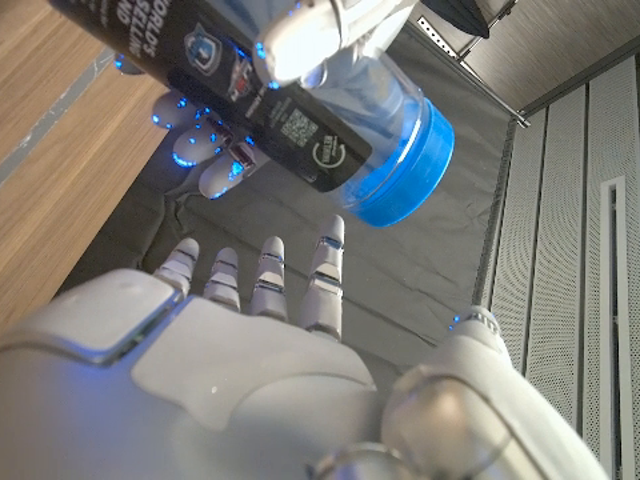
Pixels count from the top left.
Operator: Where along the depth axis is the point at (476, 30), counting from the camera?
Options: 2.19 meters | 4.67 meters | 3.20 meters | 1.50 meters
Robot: 1.50 meters
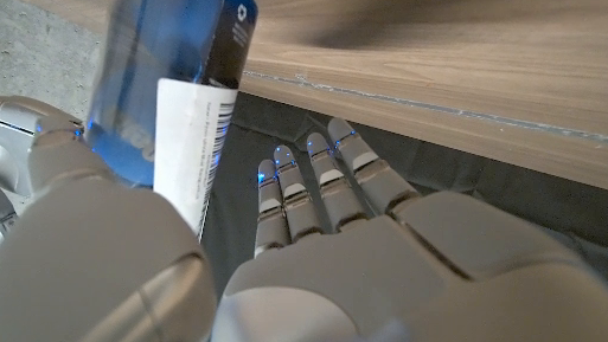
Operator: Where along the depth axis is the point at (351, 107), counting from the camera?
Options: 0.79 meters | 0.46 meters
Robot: 0.46 meters
